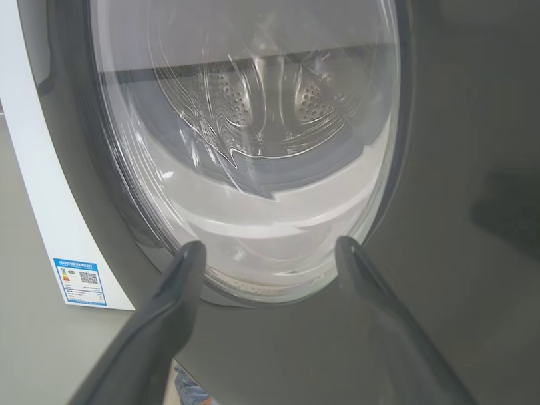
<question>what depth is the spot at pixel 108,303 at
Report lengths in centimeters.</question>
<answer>That's 56.5 centimeters.</answer>
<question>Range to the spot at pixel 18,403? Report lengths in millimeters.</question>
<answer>456 millimeters, roughly.</answer>
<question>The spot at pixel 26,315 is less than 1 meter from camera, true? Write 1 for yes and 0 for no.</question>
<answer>1</answer>
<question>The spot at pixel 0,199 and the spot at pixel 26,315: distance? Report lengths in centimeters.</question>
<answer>approx 36.5 centimeters</answer>
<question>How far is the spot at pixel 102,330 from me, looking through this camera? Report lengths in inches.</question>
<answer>It's roughly 22.0 inches from the lens.</answer>
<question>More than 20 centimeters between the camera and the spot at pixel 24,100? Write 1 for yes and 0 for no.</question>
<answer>1</answer>
